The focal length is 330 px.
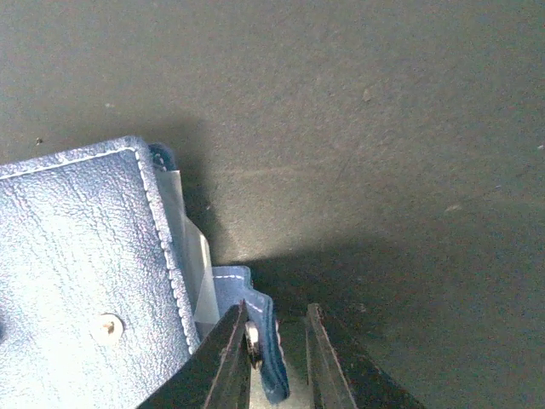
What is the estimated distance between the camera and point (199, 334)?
10.1 cm

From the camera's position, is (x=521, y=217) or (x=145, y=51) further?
(x=145, y=51)

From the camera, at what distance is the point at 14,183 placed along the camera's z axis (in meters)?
0.09

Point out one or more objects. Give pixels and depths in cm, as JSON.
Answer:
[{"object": "strap", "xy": [266, 345], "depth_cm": 9.0}]

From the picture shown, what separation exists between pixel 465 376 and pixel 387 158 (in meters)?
0.06

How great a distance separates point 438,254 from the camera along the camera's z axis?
0.298ft

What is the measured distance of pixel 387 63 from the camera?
9.4cm

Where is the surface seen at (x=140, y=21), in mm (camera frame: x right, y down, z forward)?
(-45, -65, 117)

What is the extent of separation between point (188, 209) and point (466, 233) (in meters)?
0.08

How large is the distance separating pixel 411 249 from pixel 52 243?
10.2 cm

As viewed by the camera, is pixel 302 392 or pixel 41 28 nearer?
pixel 302 392

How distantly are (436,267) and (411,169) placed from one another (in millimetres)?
28

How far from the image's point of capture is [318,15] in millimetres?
100

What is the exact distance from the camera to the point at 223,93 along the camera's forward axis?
10.8 cm

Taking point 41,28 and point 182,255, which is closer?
point 182,255

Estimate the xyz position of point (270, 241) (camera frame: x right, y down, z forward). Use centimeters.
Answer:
(0.0, 1.1, 10.4)

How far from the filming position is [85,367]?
9.9cm

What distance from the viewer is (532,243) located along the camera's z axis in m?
0.09
